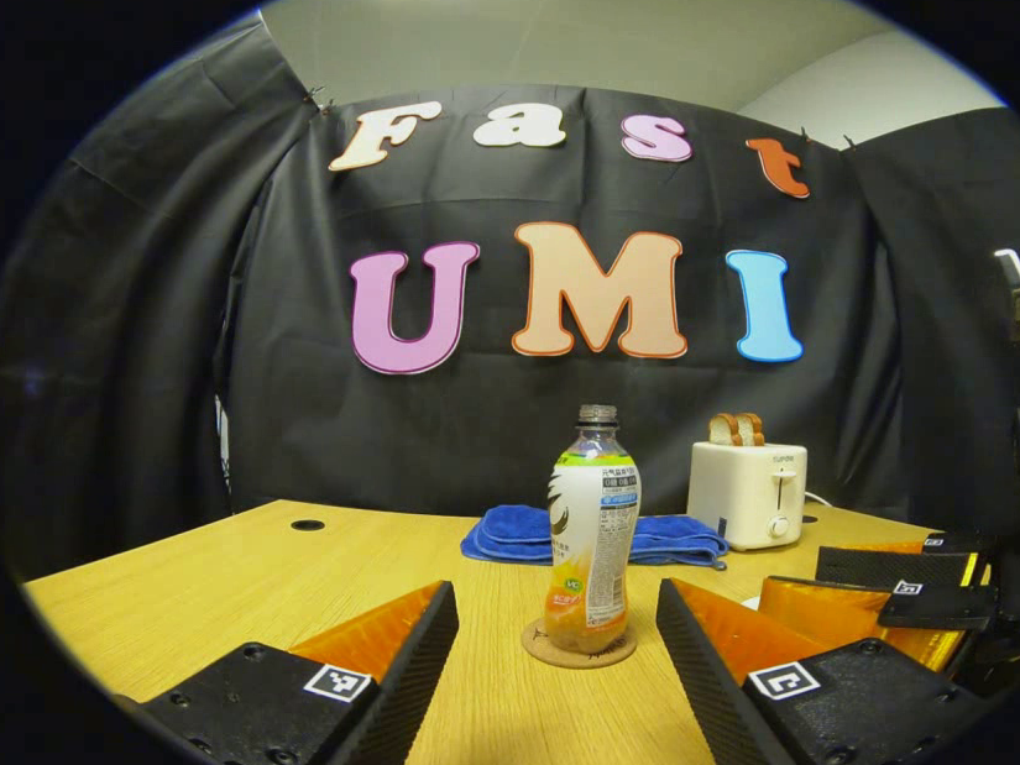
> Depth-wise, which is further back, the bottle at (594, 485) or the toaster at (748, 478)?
The toaster.
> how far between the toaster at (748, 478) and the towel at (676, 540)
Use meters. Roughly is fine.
0.13 m.
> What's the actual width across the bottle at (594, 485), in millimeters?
52 mm.
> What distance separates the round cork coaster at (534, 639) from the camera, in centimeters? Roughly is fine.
26 cm.
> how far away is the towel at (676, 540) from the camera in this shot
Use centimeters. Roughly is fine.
46 cm.
